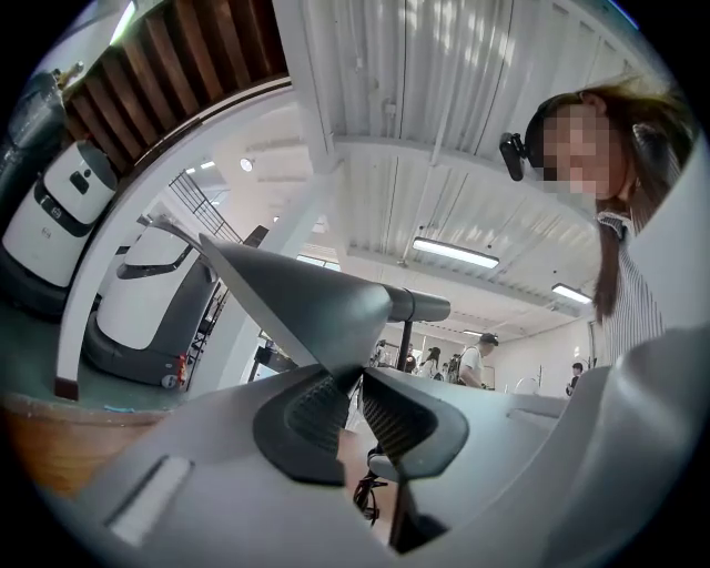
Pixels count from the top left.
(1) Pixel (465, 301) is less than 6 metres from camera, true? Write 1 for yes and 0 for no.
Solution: 1
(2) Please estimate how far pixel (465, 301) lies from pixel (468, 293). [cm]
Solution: 42.4
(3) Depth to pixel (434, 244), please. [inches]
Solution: 76.9
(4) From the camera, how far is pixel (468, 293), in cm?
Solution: 321.9
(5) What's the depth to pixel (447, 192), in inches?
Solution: 65.6
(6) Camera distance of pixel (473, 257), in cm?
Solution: 190.9
